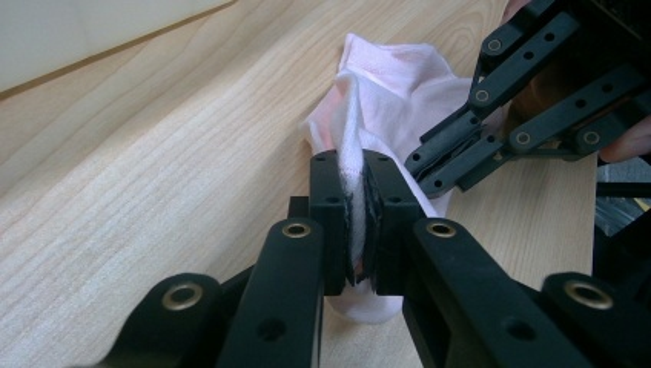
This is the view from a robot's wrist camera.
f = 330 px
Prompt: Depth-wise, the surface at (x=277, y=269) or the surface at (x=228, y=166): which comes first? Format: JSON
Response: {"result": "surface at (x=277, y=269)"}

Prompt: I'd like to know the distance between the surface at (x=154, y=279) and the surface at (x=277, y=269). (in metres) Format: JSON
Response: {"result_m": 0.069}

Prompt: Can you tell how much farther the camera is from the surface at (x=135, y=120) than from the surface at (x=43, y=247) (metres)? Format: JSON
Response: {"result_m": 0.035}

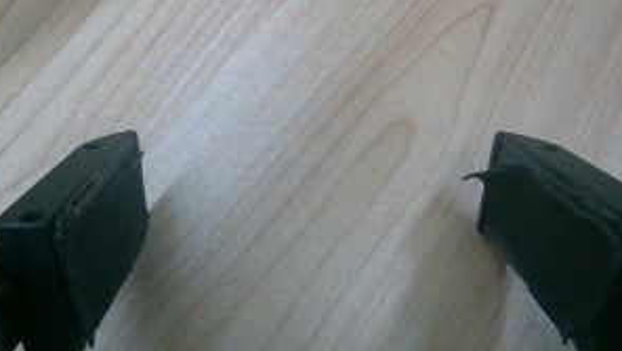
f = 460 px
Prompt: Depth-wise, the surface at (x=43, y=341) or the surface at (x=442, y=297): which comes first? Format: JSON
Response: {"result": "surface at (x=43, y=341)"}

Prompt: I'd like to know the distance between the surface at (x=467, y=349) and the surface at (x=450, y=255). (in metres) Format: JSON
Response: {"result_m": 0.019}

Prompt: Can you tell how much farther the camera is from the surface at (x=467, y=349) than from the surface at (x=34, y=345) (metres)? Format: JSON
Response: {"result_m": 0.031}

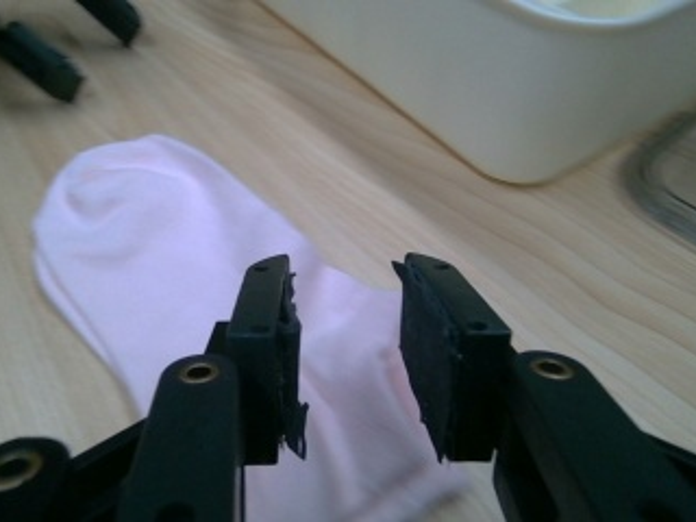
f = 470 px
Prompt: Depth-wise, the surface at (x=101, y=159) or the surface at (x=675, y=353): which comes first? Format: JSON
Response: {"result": "surface at (x=675, y=353)"}

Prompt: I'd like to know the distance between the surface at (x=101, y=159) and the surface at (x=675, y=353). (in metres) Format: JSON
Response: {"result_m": 0.247}

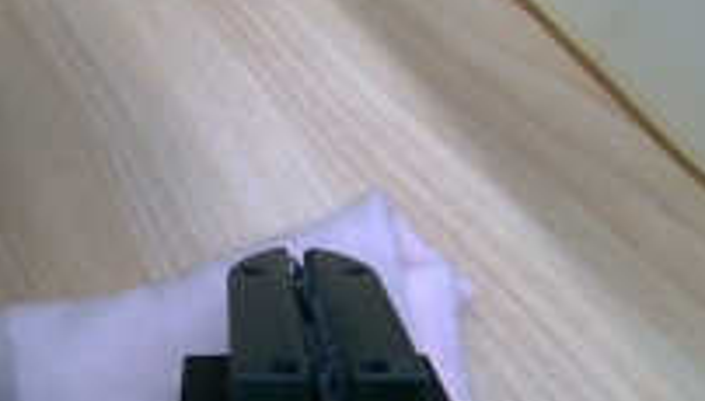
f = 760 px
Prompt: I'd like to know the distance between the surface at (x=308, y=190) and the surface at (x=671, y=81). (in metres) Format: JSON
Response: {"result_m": 0.080}

